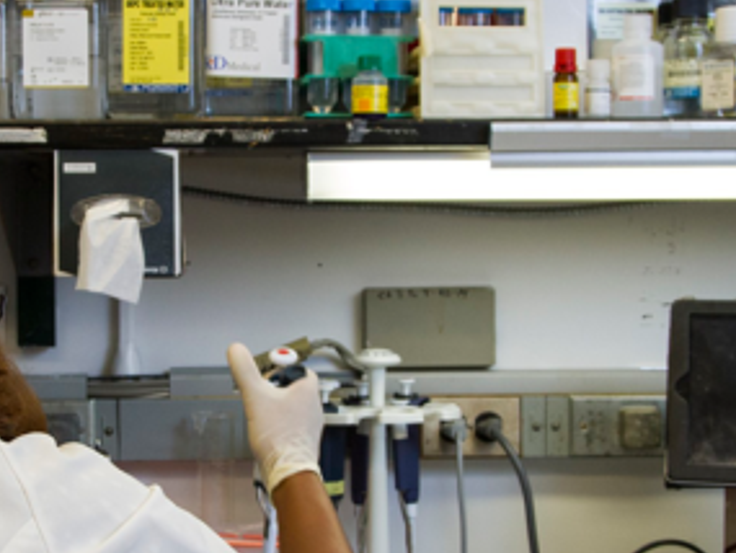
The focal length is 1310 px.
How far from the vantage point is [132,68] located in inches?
60.1

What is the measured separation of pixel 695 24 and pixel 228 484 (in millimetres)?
852

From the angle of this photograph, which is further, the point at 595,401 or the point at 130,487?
the point at 595,401

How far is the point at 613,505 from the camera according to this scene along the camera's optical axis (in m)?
1.92

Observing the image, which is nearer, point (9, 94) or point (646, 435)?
point (9, 94)

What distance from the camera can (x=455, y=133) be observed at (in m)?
1.55

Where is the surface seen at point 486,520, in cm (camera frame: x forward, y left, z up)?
(190, -17, -35)

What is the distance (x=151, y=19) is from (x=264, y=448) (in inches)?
20.9

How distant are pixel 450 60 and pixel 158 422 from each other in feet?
2.05

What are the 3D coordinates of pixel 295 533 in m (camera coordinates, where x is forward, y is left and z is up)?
(1.22, 0.07, -0.24)

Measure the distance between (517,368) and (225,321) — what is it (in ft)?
1.39

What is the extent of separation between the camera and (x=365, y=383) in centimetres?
172

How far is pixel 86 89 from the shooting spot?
153cm

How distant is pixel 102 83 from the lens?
1.56 metres

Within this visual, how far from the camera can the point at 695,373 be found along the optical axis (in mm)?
1680

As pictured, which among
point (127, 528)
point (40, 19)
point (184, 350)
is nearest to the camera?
point (127, 528)

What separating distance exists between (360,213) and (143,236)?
0.41 m

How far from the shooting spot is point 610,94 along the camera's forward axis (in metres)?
1.62

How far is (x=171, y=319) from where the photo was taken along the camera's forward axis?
1845 mm

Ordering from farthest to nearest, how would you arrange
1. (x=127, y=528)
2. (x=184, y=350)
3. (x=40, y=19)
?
(x=184, y=350)
(x=40, y=19)
(x=127, y=528)

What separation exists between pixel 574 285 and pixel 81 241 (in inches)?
29.5

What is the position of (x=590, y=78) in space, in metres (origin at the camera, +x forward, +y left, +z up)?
(1.62, -0.27, 0.24)

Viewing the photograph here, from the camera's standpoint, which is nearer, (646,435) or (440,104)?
(440,104)
